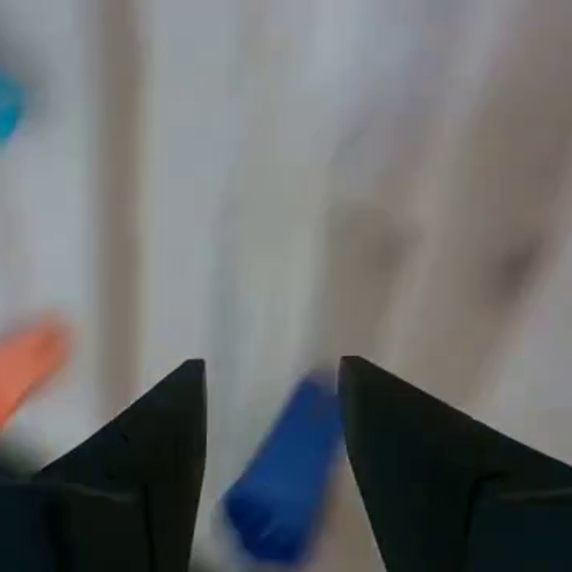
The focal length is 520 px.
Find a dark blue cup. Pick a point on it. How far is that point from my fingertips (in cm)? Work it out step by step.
Where the fingertips would meet: pixel (271, 381), depth ≈ 11.0 cm
Dark blue cup: pixel (277, 475), depth ≈ 25.7 cm
Forward = object depth - fingertip depth = 25.7 - 11.0 = 14.7 cm
Right of the fingertips ≈ 1.6 cm
Down from the fingertips ≈ 7.3 cm
Straight-line distance = sqrt(forward^2 + right^2 + down^2) = sqrt(14.7^2 + 1.6^2 + 7.3^2) = 16.5 cm
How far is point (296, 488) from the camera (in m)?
0.254
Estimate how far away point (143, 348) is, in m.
0.299
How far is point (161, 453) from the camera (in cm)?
6.5
